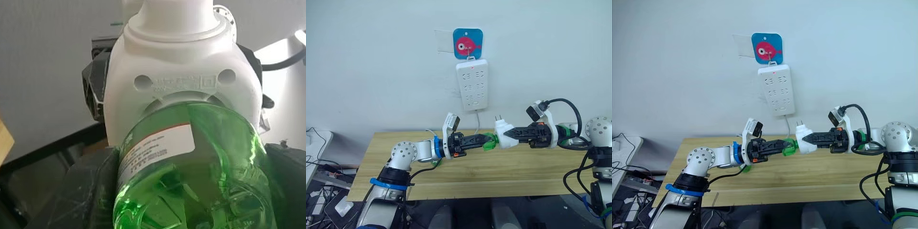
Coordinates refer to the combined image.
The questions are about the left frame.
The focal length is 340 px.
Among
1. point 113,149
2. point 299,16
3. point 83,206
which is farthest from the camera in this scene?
point 299,16

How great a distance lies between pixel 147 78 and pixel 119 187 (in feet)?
0.132

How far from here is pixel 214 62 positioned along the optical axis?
0.107 meters

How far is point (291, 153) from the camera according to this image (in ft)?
0.282

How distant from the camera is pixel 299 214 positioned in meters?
0.075

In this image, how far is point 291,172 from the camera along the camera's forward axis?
3.17 inches

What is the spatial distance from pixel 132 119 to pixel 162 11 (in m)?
0.037

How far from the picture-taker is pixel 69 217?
0.218ft

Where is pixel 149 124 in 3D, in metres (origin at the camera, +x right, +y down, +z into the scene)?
(-0.001, 0.003, 0.096)

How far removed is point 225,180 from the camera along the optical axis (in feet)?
0.257

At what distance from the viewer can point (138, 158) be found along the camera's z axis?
0.087 meters

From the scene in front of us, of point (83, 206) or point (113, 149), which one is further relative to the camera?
point (113, 149)

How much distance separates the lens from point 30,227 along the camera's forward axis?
0.066 m

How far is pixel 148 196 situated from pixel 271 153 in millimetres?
36

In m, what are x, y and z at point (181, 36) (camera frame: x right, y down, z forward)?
(0.009, -0.024, 0.105)

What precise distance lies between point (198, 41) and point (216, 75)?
0.040 feet

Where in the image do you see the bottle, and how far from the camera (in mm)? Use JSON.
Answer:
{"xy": [193, 198], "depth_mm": 82}

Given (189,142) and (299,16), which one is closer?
(189,142)
